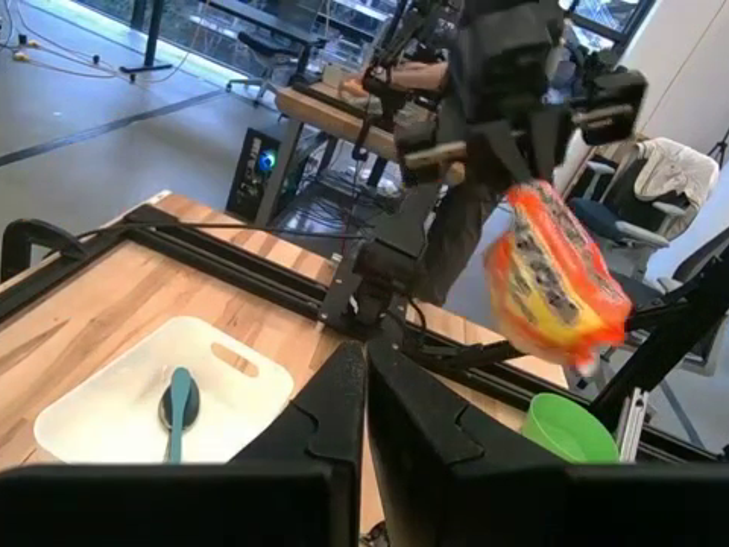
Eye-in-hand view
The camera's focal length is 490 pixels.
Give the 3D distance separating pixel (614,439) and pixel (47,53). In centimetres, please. I get 477.8 centimetres.
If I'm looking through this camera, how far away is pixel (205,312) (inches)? Approximately 24.8 inches.
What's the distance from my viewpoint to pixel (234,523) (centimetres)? It's 3.5 centimetres away.
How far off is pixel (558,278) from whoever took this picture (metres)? About 0.303 metres from the camera.
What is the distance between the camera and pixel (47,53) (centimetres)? 384.0 centimetres from the camera.
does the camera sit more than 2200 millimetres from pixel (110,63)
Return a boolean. True
